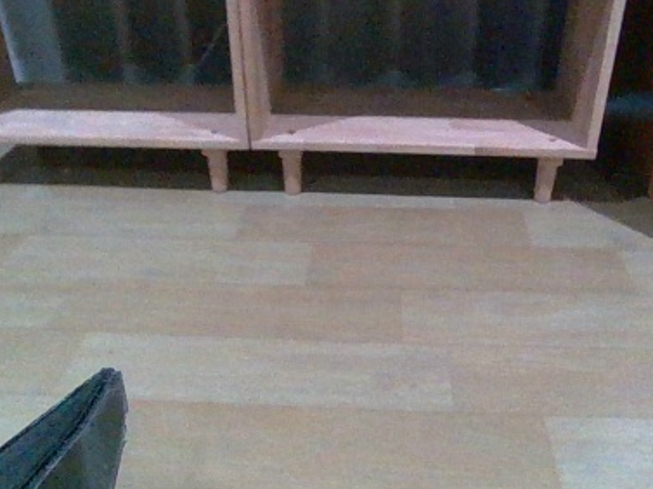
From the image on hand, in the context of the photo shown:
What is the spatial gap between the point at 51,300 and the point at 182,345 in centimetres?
23.0

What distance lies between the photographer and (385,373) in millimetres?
866

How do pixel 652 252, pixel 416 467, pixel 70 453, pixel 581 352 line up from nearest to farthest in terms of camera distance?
pixel 70 453, pixel 416 467, pixel 581 352, pixel 652 252

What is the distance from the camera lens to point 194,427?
2.613 ft

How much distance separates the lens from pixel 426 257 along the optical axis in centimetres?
107.7

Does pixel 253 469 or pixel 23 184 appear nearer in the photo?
pixel 253 469

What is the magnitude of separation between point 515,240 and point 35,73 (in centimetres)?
102.4

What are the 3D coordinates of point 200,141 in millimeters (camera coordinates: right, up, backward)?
(-222, 182, -1221)

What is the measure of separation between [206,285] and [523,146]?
1.924 feet

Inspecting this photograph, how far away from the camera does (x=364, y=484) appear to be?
0.722 m

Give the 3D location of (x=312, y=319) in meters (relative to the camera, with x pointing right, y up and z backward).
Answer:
(-0.019, -0.104, -0.958)

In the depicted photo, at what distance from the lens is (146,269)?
1.066 m

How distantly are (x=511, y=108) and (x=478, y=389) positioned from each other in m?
0.673

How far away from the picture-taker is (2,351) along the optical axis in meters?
0.913

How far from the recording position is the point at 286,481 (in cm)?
72.9

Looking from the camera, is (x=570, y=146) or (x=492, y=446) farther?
(x=570, y=146)

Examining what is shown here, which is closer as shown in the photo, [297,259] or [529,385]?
[529,385]

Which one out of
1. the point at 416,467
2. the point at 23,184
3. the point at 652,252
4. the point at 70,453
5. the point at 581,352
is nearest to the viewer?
the point at 70,453

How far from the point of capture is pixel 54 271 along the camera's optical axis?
1.066m

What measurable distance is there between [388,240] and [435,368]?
301 millimetres

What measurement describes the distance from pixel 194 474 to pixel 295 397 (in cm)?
15.3

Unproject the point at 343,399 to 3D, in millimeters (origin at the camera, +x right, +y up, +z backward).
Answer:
(21, -186, -830)

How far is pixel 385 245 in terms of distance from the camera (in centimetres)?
110.7
